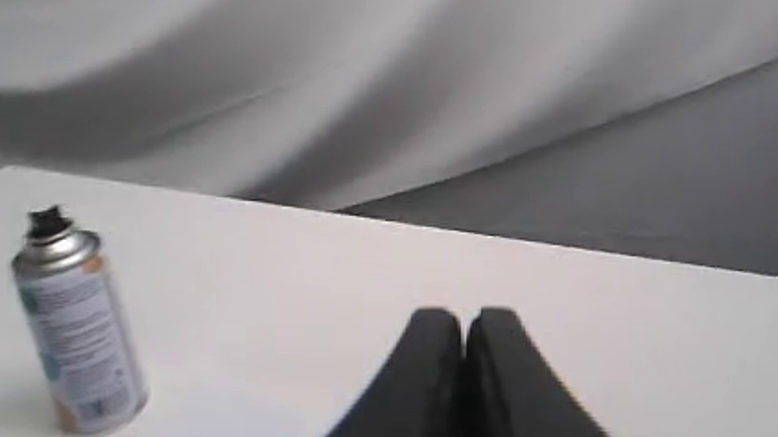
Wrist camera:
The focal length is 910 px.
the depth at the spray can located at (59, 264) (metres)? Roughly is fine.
It's roughly 0.62 metres from the lens.

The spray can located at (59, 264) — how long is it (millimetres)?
Maybe 164 millimetres.

